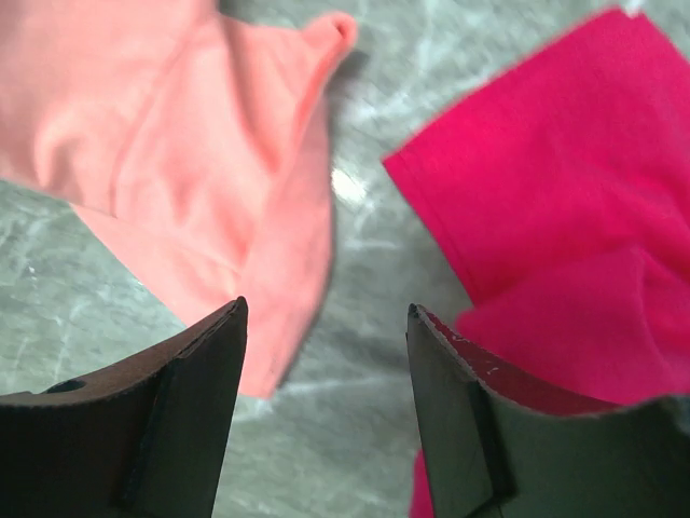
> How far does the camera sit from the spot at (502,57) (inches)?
8.0
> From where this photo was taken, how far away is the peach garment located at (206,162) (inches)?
8.4
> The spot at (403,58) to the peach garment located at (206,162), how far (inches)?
4.4
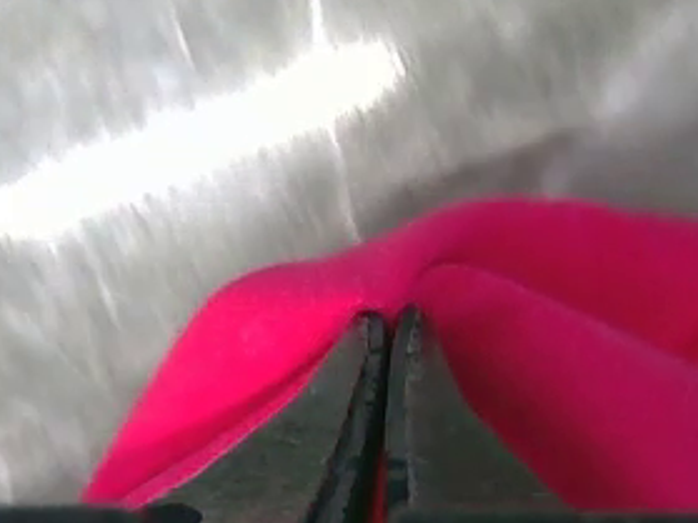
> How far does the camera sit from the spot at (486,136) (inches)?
8.2
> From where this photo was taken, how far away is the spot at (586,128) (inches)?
8.0
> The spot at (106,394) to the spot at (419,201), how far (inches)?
3.7
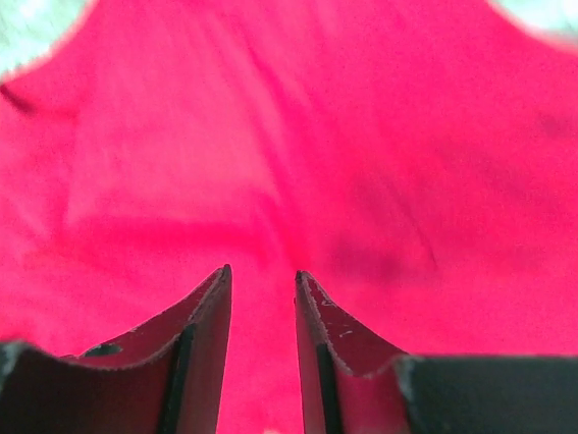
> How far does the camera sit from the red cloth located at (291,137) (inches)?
8.7
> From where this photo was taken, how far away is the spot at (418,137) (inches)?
8.5
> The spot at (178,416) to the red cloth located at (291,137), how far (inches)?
6.8
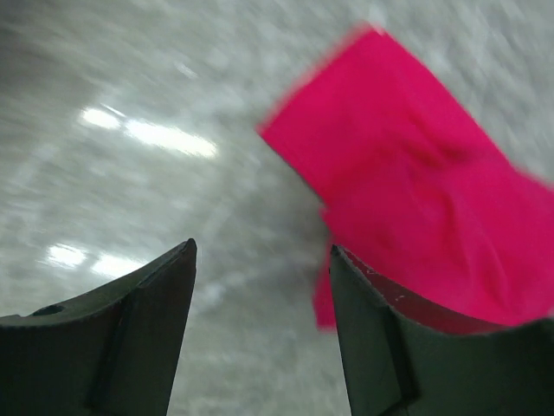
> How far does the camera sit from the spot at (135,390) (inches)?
3.4
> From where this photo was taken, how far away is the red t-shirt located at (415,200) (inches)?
10.0
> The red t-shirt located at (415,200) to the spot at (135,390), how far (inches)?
8.9
